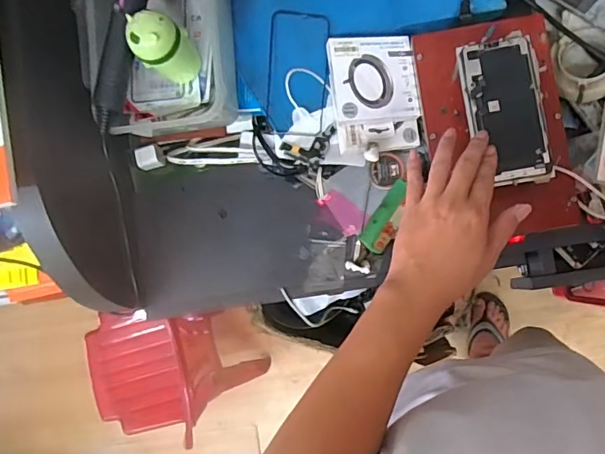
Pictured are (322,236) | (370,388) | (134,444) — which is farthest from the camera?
(134,444)

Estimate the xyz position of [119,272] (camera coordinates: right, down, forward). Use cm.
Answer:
(-25.2, 6.6, 72.0)

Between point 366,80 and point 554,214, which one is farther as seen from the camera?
point 366,80

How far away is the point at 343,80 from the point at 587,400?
17.15 inches

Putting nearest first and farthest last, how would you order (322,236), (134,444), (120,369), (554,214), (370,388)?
(370,388) → (554,214) → (322,236) → (120,369) → (134,444)

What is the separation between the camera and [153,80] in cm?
63.9

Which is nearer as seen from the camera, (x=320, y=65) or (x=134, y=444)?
(x=320, y=65)

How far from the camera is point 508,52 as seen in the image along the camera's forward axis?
0.515 metres

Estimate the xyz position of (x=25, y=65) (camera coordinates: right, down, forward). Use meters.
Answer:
(-0.289, -0.171, 0.565)

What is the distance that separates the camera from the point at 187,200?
705mm

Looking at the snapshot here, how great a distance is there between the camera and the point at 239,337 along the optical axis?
4.763 ft

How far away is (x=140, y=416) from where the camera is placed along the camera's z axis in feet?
3.932

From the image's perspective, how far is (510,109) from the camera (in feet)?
1.663

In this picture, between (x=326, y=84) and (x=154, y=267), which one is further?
(x=154, y=267)

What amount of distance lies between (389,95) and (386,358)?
350 millimetres

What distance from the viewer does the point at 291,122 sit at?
638mm

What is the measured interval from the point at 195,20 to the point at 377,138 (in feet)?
0.882

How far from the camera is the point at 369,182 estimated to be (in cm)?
65.6

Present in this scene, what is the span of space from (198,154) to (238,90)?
0.371 ft

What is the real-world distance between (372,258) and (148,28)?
0.369m

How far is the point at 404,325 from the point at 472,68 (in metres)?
0.296

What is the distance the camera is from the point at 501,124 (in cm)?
50.7

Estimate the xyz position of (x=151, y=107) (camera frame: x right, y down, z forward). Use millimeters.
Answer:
(-179, -144, 627)
